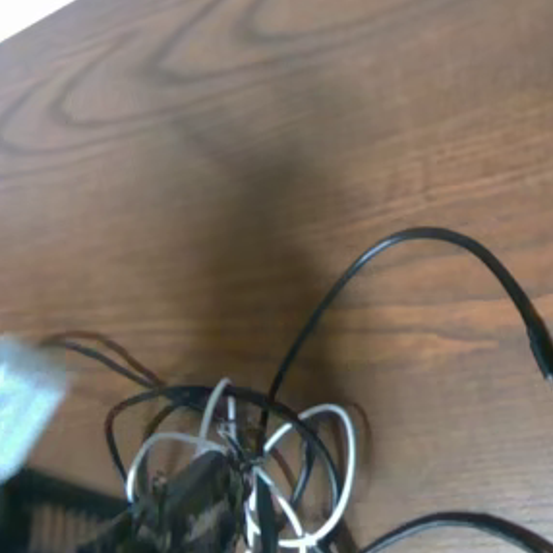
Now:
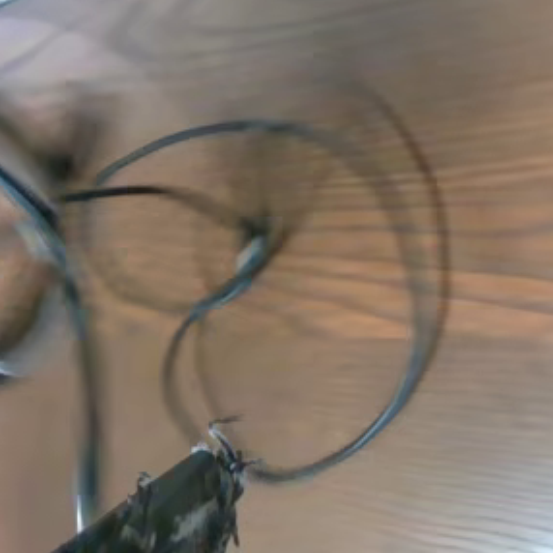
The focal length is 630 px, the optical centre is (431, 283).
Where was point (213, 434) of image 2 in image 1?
hidden
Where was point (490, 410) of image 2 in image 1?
[379, 426]
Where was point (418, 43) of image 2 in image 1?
[283, 115]
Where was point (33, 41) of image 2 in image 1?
out of view
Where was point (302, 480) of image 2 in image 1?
hidden
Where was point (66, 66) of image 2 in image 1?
out of view
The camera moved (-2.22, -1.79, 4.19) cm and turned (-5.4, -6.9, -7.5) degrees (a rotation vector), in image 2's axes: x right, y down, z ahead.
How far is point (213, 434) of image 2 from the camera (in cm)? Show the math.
In image 1: hidden, so can't triangulate
Estimated depth ≈ 39.4 cm
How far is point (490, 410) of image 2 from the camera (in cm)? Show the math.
In image 1: (379, 426)
Lens distortion: small
Without the rotation = (379, 426) rotated by (5.4, 6.9, 7.5) degrees = (441, 361)
Shift in x = 441 − 490 = -49 px
Pixels from centre = 441 − 431 = 10 px
Depth = (focal length × move right − pixels from centre × move ahead) ÷ shift = (630 × (-2.22) − 10 × 4.19) ÷ (-49) = (-1398.6 − 41.9) ÷ (-49) = -1440.5 ÷ (-49) = 29.4 cm
